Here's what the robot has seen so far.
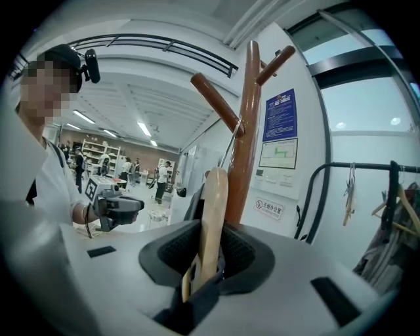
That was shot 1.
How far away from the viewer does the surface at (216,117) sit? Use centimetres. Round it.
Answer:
182
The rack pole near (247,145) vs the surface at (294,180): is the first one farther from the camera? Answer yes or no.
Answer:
No.
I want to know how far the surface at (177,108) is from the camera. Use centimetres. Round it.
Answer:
201
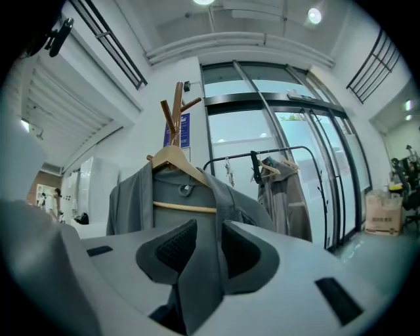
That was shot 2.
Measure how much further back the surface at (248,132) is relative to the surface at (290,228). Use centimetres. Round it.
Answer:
85
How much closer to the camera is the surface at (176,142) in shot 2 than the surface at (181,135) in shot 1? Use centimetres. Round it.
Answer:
353
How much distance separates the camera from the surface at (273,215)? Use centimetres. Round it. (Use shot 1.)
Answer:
60
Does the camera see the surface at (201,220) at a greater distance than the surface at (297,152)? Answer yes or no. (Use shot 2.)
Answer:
No.
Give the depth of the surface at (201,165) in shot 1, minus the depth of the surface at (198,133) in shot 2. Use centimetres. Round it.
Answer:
33
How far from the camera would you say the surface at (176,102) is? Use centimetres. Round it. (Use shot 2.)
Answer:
32
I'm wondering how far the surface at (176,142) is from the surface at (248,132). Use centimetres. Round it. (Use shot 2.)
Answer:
131
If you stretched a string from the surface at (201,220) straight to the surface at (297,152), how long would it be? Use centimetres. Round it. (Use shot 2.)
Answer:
156
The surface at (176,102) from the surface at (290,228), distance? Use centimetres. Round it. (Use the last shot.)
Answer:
92
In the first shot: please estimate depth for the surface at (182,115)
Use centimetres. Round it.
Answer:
234
